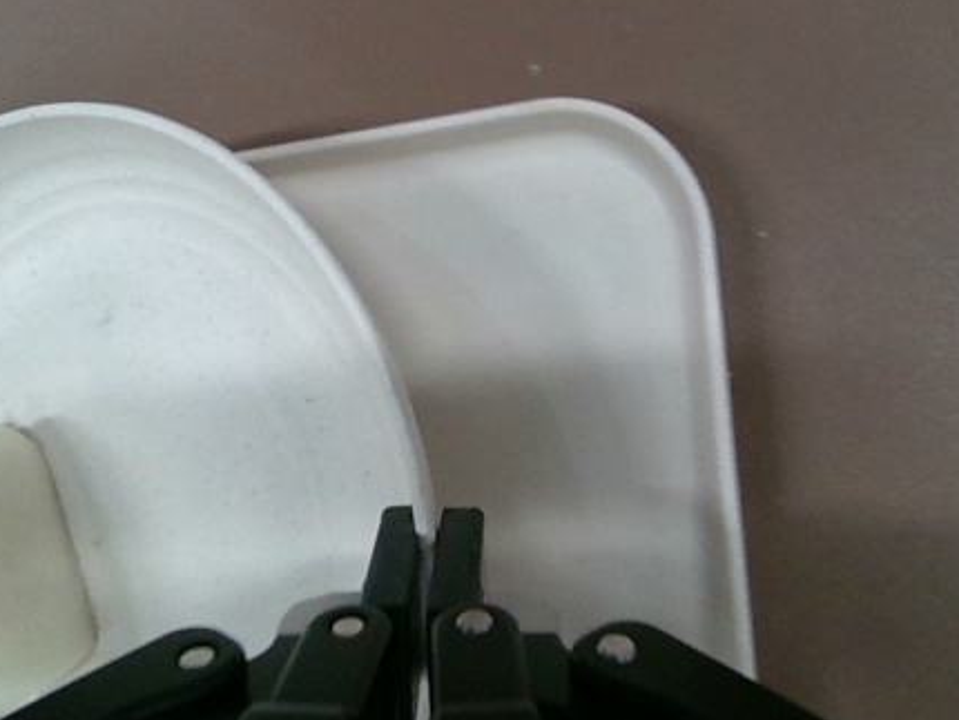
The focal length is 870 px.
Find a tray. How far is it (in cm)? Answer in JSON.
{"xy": [525, 248], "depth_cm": 19.9}
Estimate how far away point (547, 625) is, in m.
0.184
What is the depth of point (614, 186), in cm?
19.2
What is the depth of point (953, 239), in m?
0.171
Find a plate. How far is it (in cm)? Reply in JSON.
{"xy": [79, 277], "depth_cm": 20.1}
